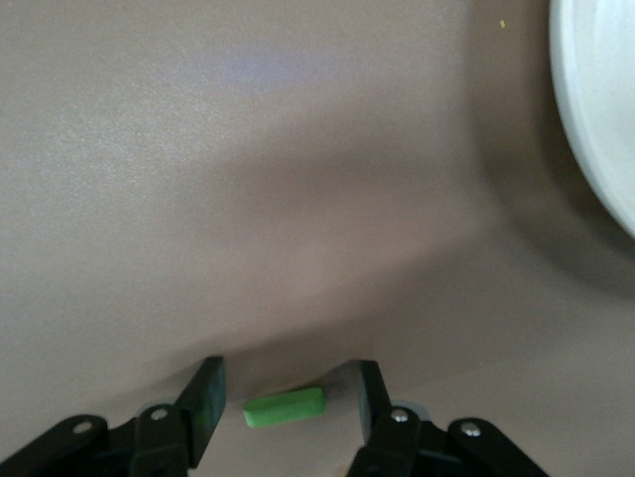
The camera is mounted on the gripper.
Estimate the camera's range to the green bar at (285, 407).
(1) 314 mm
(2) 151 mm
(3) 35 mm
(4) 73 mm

(2) 151 mm

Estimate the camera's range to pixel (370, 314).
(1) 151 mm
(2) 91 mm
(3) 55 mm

(1) 151 mm

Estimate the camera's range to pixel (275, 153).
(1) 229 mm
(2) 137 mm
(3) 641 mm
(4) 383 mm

(2) 137 mm

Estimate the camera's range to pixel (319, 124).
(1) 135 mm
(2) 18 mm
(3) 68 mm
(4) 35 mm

(1) 135 mm

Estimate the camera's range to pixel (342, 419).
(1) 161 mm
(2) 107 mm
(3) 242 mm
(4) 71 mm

(1) 161 mm

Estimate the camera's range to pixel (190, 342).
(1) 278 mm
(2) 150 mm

(2) 150 mm

